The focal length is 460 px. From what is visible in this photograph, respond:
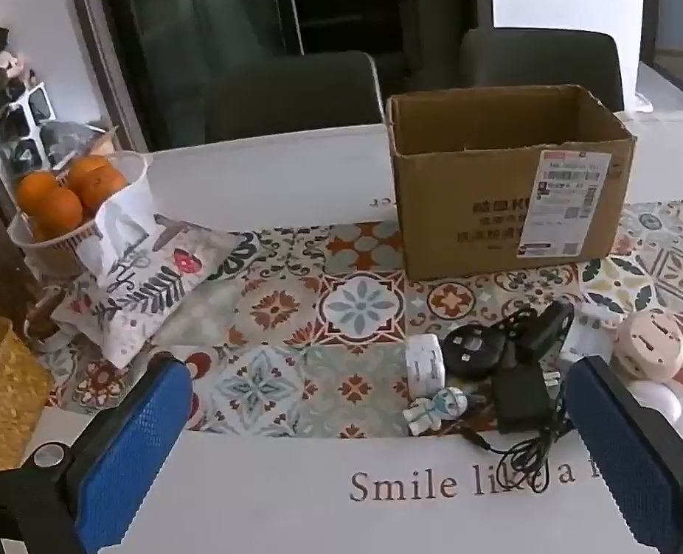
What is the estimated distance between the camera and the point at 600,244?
437 mm

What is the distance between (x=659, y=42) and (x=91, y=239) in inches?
167.12

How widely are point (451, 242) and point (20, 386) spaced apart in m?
0.492

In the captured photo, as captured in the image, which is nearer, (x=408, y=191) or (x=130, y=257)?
(x=408, y=191)

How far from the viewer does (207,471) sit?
36.2cm

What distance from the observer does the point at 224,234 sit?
560mm

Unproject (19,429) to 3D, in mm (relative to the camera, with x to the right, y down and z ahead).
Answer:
(-353, 174, 384)

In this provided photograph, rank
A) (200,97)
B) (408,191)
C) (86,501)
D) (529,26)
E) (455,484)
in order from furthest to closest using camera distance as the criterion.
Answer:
(200,97) → (529,26) → (408,191) → (455,484) → (86,501)

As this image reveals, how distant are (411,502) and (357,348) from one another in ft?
0.540

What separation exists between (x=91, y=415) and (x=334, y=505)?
0.278 meters

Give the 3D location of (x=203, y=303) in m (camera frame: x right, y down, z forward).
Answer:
(-0.163, 0.034, 0.519)

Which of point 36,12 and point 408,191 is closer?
point 408,191

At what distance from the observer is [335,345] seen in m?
0.446

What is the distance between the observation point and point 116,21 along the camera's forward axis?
4.966ft

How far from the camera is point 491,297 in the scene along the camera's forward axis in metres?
0.453

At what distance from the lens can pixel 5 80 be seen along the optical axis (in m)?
1.411

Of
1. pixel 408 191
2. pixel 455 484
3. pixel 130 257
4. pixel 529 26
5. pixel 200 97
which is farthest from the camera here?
pixel 200 97

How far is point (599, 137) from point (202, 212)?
0.556 meters

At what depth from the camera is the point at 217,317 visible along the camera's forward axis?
0.500 meters

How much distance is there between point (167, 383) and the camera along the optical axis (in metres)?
0.103

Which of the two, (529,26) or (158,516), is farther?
(529,26)

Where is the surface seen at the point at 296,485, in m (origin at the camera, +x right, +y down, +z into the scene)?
(-0.039, 0.172, 0.343)

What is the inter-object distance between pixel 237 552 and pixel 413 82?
71.62 inches
